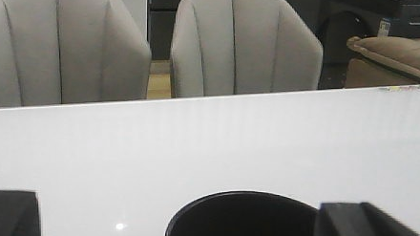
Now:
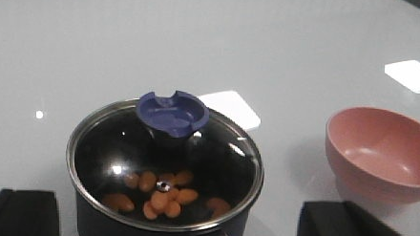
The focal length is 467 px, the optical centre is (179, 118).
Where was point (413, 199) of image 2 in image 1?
out of view
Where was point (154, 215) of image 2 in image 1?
out of view
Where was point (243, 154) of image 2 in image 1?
out of view
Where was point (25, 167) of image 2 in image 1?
out of view
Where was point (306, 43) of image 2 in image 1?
[401, 152]
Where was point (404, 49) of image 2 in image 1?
out of view
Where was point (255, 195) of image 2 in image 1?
out of view
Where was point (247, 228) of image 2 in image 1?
out of view
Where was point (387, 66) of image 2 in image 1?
out of view
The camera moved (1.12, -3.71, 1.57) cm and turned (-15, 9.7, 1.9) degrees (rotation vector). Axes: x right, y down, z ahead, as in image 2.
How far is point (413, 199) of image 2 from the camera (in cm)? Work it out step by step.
In image 1: out of view, so can't triangulate
Depth by eye ≈ 46.8 cm
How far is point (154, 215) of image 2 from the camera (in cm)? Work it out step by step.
In image 1: out of view, so can't triangulate
Depth by eye ≈ 45.2 cm
